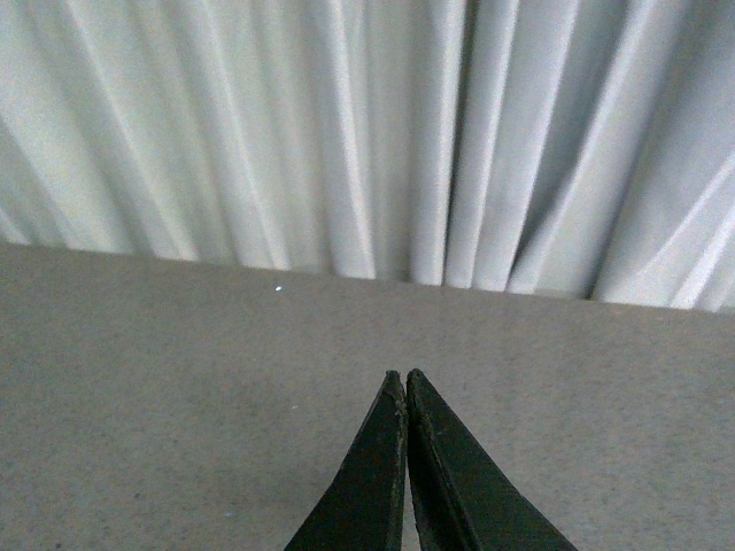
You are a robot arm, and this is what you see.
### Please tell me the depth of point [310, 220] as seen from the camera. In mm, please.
587 millimetres

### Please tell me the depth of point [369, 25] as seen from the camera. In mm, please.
427 millimetres

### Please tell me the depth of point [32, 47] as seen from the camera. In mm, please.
520 millimetres

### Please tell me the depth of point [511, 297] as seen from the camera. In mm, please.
552 millimetres

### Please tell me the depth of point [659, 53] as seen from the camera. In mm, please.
381 millimetres

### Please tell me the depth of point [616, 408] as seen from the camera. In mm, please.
413 millimetres

